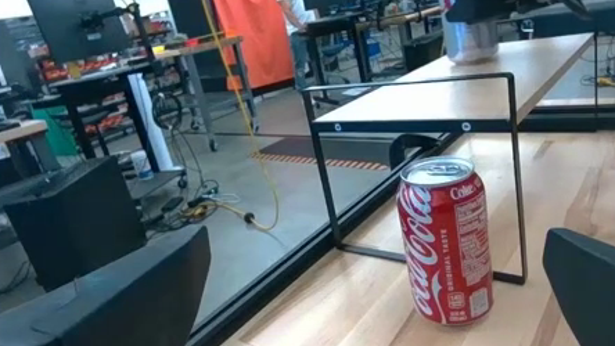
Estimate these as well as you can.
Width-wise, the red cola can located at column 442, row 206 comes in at 6 centimetres.
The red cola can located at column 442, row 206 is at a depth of 31 centimetres.
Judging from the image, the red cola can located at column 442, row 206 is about 13 centimetres long.
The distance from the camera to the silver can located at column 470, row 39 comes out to 57 centimetres.
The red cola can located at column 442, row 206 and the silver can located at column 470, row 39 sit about 33 centimetres from each other.
